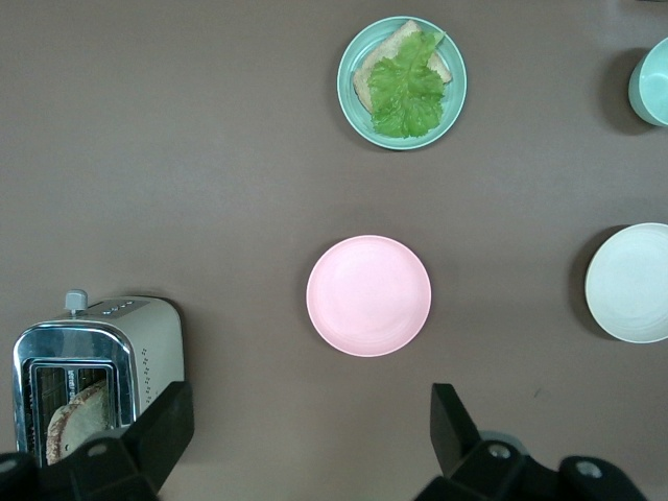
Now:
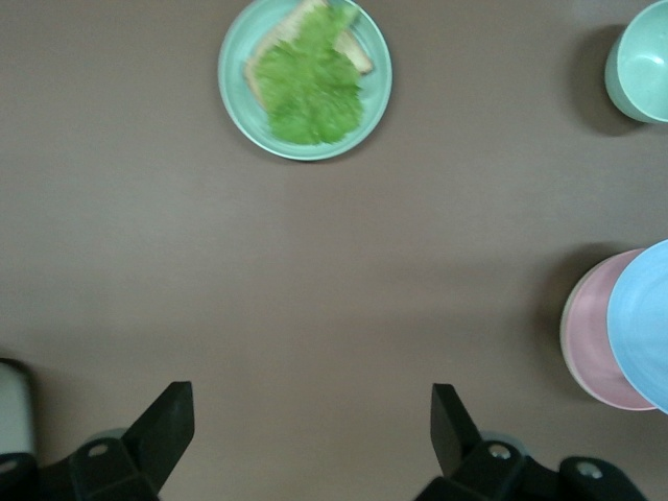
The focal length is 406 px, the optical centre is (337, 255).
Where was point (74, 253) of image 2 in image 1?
[216, 217]
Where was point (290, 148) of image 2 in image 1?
[386, 140]
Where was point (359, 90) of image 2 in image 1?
[442, 97]
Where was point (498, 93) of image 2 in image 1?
[545, 100]
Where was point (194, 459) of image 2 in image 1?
[303, 378]
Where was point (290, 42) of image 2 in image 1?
[392, 59]
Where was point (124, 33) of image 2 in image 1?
[259, 48]
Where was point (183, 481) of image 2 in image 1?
[294, 394]
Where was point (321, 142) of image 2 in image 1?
[410, 136]
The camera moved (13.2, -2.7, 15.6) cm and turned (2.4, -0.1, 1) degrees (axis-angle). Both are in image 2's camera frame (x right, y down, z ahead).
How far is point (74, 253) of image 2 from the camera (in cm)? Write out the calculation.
In image 1: (216, 217)
Lens distortion: small
With the camera's turn undone = (216, 217) rotated by (-2.4, 0.1, -1) degrees = (217, 236)
Parallax in x = 217 - 74 = 143 px
Pixels from centre = 217 - 337 = -120 px
Depth = (focal length * move right - pixels from centre * move ahead) / parallax = (406 * 13.2 - (-120) * 15.6) / 143 = (5359.2 - (-1872)) / 143 = 7231.2 / 143 = 50.6 cm
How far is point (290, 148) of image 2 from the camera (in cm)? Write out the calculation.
In image 1: (386, 140)
Lens distortion: small
With the camera's turn undone = (386, 140) rotated by (-2.4, 0.1, -1) degrees = (384, 157)
Parallax in x = 384 - 290 = 94 px
Pixels from centre = 384 - 337 = 47 px
Depth = (focal length * move right - pixels from centre * move ahead) / parallax = (406 * 13.2 - 47 * 15.6) / 94 = (5359.2 - 733.2) / 94 = 4626 / 94 = 49.2 cm
